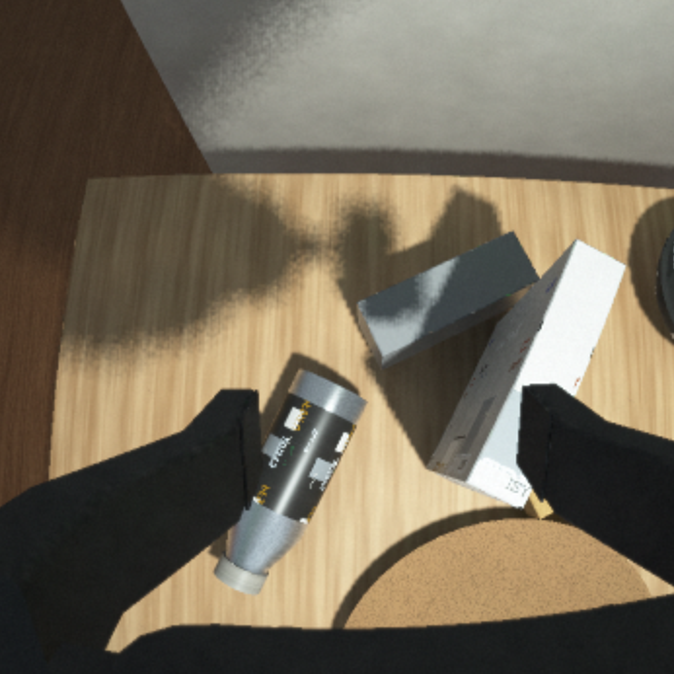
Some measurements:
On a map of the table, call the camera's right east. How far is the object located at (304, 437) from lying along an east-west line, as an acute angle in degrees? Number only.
64
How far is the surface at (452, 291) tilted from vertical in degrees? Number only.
90
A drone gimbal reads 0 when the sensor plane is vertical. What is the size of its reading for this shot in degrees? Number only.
78
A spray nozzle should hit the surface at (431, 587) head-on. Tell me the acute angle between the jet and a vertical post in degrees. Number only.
25
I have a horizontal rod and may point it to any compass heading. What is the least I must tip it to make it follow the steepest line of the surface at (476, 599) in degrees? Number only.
0
